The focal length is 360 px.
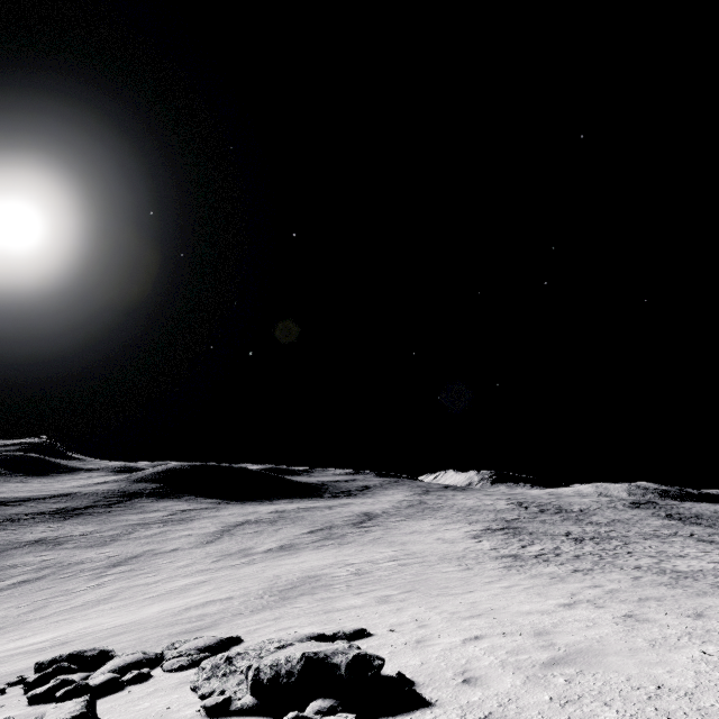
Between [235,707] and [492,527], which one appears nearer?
[235,707]

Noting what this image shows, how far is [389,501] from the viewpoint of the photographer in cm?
7888

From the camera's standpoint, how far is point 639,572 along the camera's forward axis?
14250mm

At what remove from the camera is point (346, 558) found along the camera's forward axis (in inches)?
1065

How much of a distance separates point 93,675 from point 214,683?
3.68 metres

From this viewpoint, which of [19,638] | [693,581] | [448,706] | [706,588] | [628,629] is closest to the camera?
[448,706]

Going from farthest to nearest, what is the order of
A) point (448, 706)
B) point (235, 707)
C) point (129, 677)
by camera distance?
point (129, 677) > point (235, 707) > point (448, 706)

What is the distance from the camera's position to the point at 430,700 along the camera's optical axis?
13.6ft

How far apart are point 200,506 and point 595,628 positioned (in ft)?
263

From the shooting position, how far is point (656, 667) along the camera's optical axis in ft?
14.1

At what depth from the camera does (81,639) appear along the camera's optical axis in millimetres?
14109

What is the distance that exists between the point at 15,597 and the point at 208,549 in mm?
14576

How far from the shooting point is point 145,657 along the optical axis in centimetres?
820

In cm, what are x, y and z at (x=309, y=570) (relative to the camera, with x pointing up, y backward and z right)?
(-1393, -2377, -330)

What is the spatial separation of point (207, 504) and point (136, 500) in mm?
15573

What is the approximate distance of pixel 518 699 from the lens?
3832mm

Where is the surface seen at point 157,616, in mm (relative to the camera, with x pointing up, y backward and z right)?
(-11704, -16391, -9194)

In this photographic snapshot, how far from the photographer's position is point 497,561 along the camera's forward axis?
21.3m

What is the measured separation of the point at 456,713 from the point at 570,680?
149 centimetres

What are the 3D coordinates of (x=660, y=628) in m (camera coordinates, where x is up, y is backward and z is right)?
(-4.49, -6.00, 5.01)

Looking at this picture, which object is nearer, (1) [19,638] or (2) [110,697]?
(2) [110,697]

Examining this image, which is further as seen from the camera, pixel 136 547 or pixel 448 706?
pixel 136 547

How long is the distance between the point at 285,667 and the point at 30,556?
55066 millimetres
